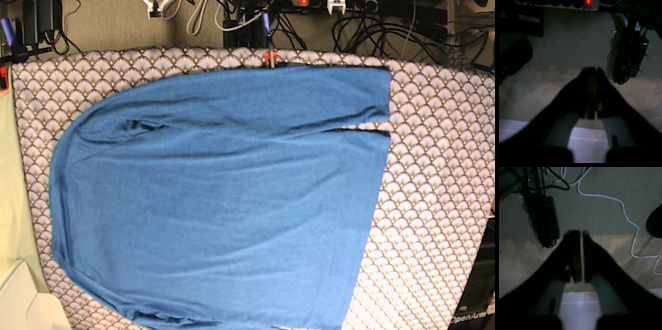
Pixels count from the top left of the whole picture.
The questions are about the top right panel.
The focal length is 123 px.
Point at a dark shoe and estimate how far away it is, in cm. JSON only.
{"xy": [514, 56], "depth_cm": 63.9}
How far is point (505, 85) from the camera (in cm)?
86.1
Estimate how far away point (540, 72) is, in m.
0.78
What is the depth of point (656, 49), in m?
0.69
